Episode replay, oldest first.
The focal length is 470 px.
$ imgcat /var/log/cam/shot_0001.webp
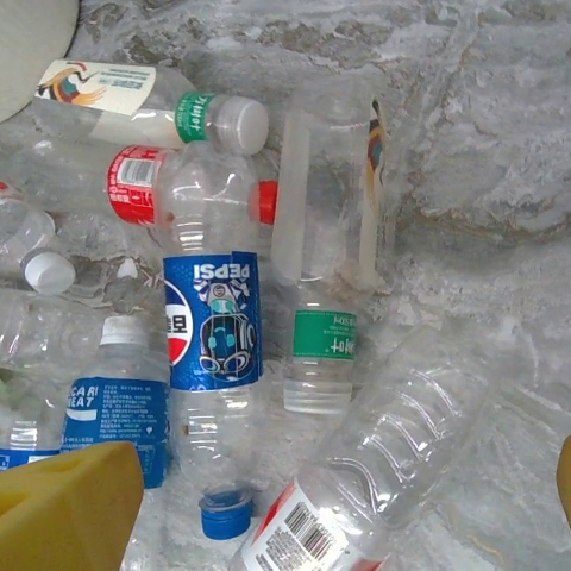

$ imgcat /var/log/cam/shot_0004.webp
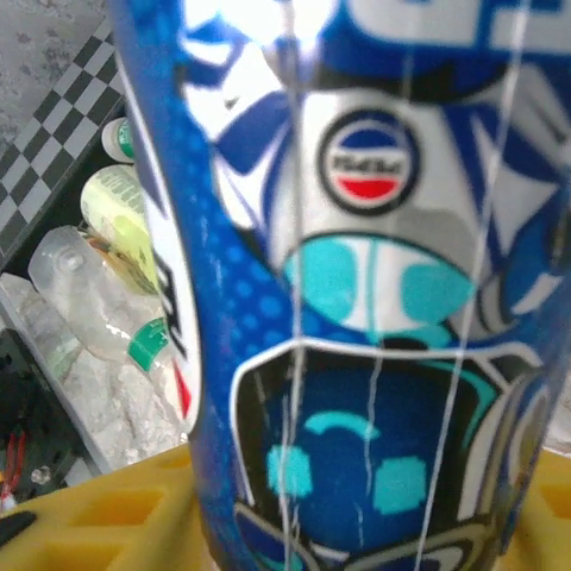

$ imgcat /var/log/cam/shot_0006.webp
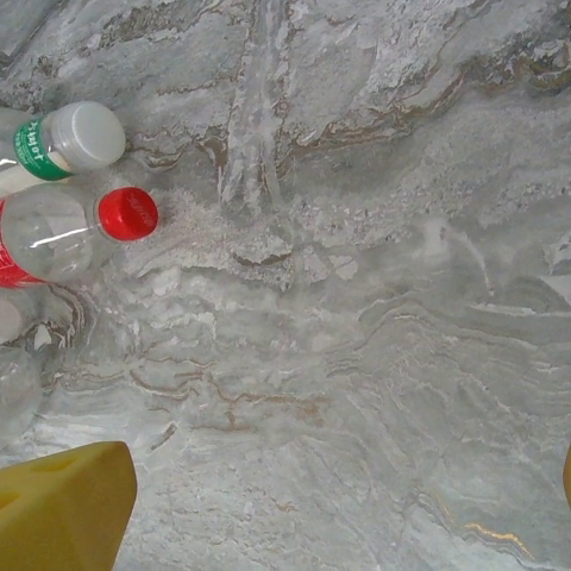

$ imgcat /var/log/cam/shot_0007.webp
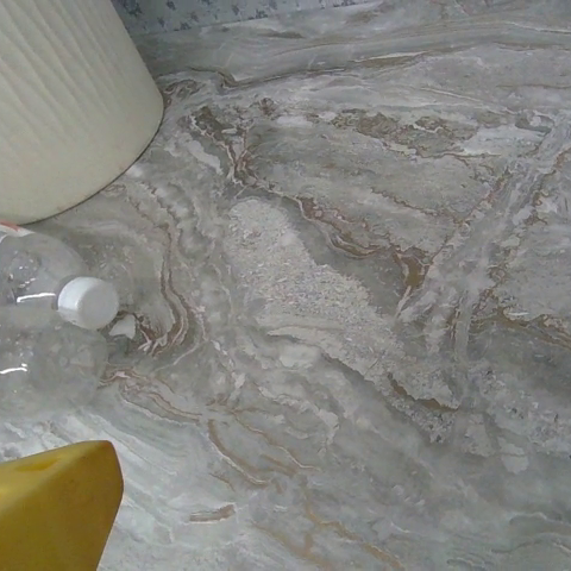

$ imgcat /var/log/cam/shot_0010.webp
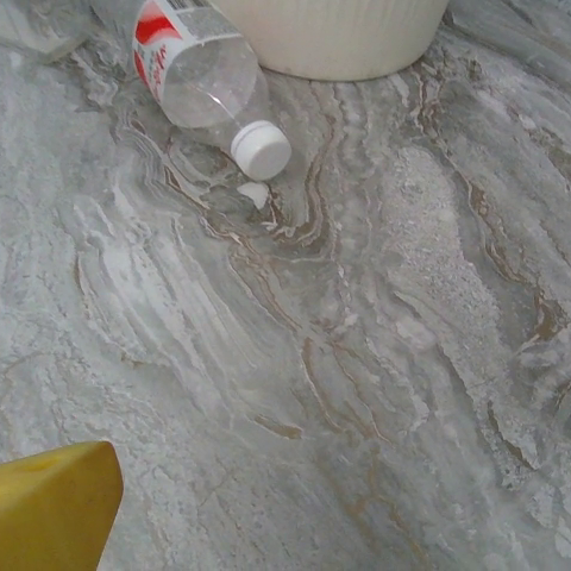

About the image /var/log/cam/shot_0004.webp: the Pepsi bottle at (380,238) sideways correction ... right 0.002 m
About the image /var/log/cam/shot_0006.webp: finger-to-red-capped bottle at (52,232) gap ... 0.255 m
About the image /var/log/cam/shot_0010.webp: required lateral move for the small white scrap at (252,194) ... left
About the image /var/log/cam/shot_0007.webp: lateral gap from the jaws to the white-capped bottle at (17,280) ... left 0.211 m
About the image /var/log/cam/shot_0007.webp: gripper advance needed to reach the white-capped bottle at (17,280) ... 0.201 m
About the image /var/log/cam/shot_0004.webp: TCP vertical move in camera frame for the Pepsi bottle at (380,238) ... up
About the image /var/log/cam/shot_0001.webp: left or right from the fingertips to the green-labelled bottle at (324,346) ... left
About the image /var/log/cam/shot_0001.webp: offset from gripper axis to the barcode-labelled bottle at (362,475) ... right 0.008 m; down 0.119 m
